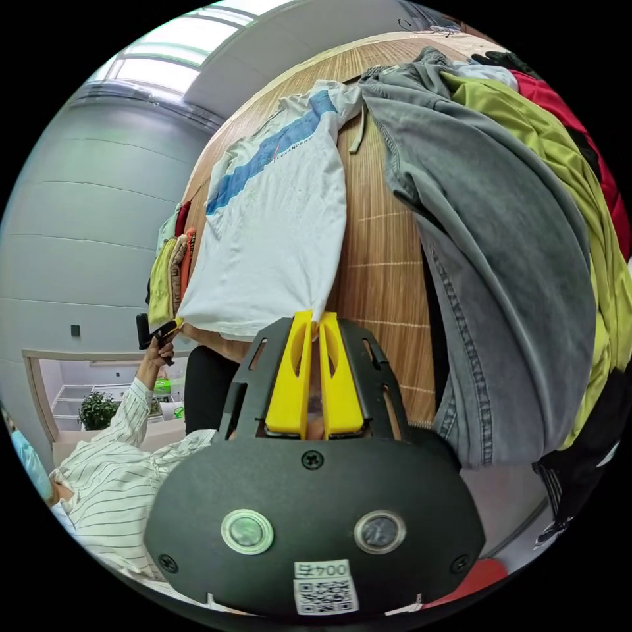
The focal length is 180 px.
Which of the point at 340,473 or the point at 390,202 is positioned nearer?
the point at 340,473

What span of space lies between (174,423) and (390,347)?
2639 mm

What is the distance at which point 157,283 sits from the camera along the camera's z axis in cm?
59.0

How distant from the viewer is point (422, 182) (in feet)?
0.359

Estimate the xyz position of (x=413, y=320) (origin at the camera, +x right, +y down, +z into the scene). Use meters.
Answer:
(0.103, 0.001, 0.182)

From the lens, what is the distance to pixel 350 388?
0.072m

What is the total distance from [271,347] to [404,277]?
0.551 feet

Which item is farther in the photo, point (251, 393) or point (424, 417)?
point (424, 417)

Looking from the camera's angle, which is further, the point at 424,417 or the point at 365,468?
the point at 424,417

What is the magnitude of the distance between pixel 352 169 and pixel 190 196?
1158 millimetres

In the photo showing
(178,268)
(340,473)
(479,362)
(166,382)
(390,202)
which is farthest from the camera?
(166,382)

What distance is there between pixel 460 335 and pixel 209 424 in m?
0.558

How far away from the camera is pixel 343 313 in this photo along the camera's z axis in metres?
0.233

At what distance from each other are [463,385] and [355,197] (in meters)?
0.266

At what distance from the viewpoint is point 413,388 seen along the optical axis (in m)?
0.176

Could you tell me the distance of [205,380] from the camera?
461 millimetres

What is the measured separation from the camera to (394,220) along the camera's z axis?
7.72 inches

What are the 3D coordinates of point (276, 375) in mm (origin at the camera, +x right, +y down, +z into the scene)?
(-18, 25, 78)

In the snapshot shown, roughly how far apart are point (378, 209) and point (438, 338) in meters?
0.175

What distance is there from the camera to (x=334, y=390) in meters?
0.072

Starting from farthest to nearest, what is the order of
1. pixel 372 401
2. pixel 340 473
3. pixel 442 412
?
pixel 442 412 > pixel 372 401 > pixel 340 473

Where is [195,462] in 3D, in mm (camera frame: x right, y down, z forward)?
(-38, 45, 40)

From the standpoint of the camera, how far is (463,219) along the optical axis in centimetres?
10.1
